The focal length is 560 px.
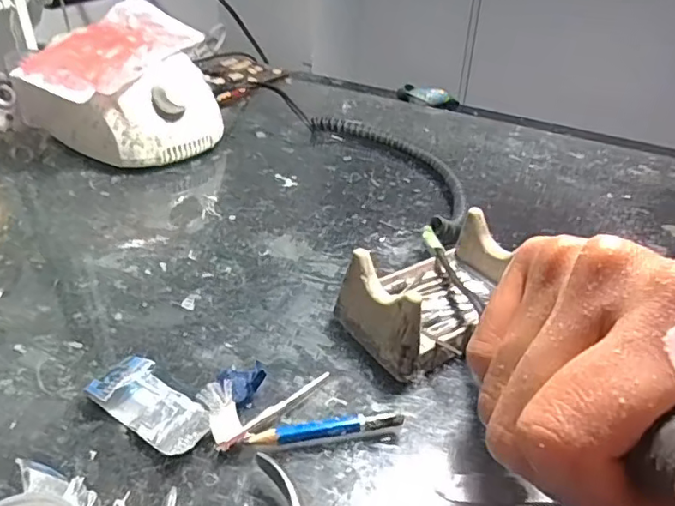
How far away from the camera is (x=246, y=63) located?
0.650 m

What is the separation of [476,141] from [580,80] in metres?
0.416

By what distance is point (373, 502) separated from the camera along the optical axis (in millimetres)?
218

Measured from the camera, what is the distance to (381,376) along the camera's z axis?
271 mm

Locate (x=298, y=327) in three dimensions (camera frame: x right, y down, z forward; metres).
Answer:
(-0.021, 0.040, 0.301)

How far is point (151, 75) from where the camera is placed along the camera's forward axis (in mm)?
424

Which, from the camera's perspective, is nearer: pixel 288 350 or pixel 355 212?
pixel 288 350

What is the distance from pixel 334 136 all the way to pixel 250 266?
205 millimetres

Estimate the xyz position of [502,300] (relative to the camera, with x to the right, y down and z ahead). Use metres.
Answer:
(0.048, 0.014, 0.163)

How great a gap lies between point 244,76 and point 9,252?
354mm

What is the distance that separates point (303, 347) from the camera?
288mm

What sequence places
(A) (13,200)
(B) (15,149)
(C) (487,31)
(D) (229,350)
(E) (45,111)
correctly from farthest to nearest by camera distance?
(C) (487,31) > (B) (15,149) > (E) (45,111) > (A) (13,200) > (D) (229,350)

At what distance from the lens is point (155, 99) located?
1.382 feet

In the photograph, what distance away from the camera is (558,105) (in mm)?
872

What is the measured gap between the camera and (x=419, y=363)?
267 mm

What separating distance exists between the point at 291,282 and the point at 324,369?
0.072 metres

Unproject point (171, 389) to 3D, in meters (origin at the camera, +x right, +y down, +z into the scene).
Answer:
(-0.076, 0.063, 0.257)

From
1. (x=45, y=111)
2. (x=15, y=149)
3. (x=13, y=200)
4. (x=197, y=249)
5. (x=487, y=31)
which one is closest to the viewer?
(x=197, y=249)

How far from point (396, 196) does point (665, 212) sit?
0.647 feet

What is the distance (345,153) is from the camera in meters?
0.483

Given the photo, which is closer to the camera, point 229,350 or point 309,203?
point 229,350

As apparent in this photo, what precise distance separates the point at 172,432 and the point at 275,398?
0.048 m

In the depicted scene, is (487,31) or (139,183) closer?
(139,183)
